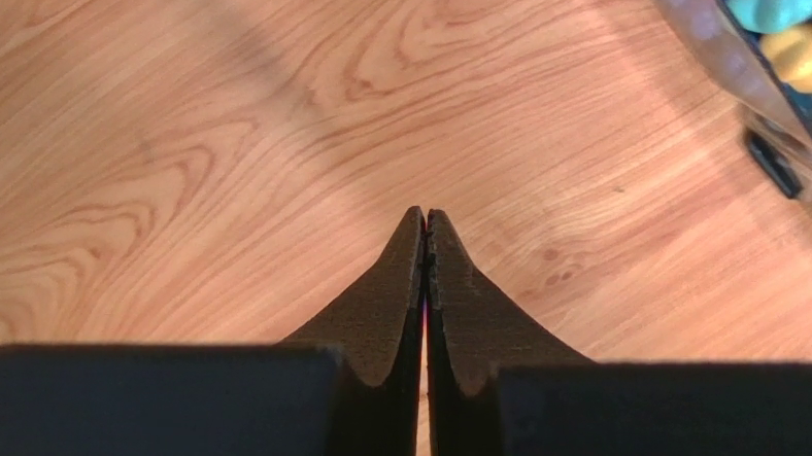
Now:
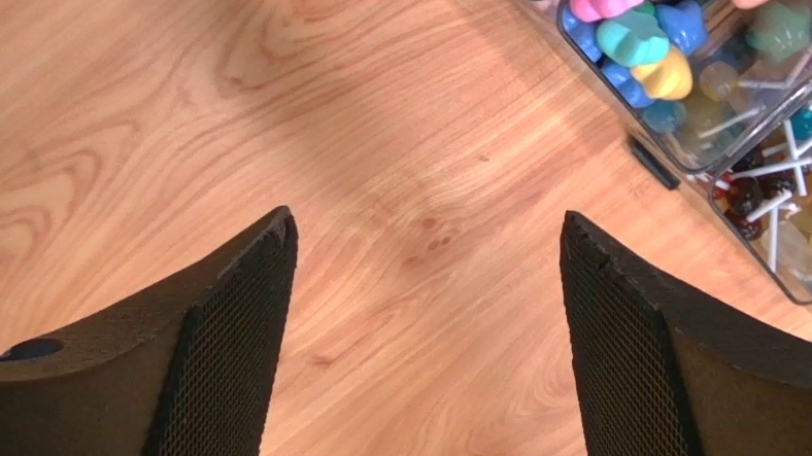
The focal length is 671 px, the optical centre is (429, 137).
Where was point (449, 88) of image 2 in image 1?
[592, 108]
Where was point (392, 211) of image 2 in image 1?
[513, 239]
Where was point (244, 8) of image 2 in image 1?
[384, 6]
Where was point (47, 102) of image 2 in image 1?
[168, 91]
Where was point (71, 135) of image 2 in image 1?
[188, 128]
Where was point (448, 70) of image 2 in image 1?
[593, 89]
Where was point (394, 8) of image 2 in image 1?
[543, 17]
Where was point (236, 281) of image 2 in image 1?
on the gripper
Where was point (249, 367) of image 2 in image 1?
on the gripper
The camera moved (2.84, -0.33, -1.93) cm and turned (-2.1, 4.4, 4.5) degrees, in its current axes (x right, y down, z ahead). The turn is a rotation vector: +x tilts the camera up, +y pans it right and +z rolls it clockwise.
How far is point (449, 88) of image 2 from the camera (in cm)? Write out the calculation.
Match in image 1: (592, 108)
Lens distortion: small
With the camera's turn undone = (592, 108) rotated by (2.1, -4.4, -4.5) degrees = (535, 73)
Parallax in x = 535 - 449 = 86 px
Pixels from centre = 535 - 429 = 106 px
Depth = (focal length · move right - pixels from centre · move ahead) / parallax = (671 · 2.84 - 106 · (-1.93)) / 86 = (1905.64 - (-204.58)) / 86 = 2110.22 / 86 = 24.5 cm
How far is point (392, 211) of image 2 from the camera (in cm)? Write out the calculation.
Match in image 1: (513, 239)
Lens distortion: small
With the camera's turn undone = (513, 239) rotated by (2.1, -4.4, -4.5) degrees = (468, 209)
Parallax in x = 468 - 392 = 76 px
Pixels from centre = 468 - 429 = 39 px
Depth = (focal length · move right - pixels from centre · move ahead) / parallax = (671 · 2.84 - 39 · (-1.93)) / 76 = (1905.64 - (-75.27)) / 76 = 1980.91 / 76 = 26.1 cm
